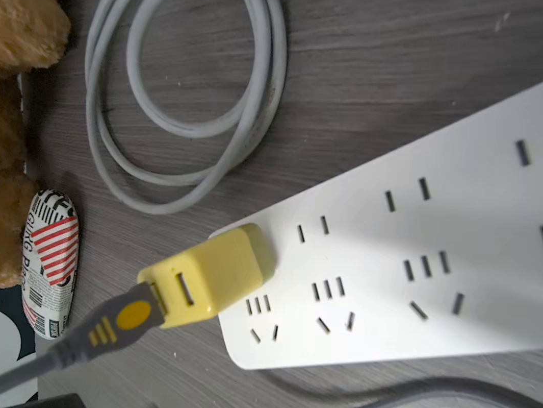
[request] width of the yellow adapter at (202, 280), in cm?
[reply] Approximately 2.6 centimetres.
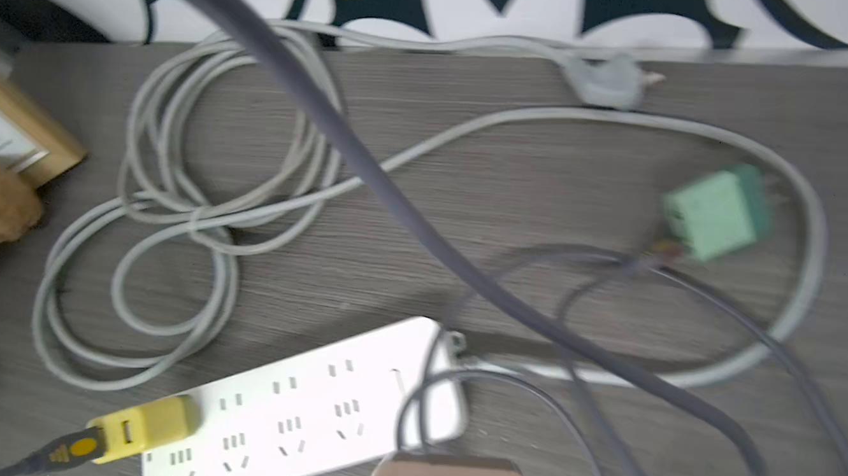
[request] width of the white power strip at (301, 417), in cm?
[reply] Approximately 7.4 centimetres.
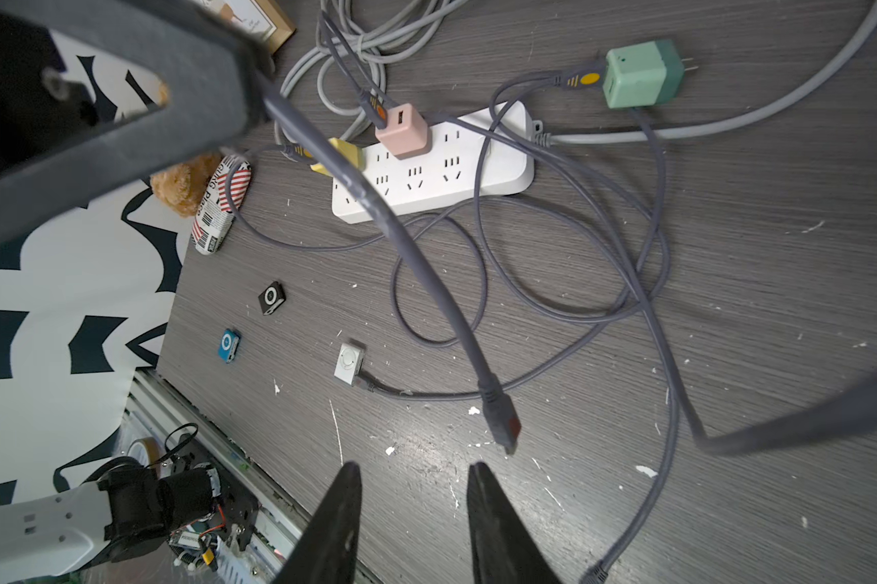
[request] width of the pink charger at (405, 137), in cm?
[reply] Approximately 4.3 centimetres.
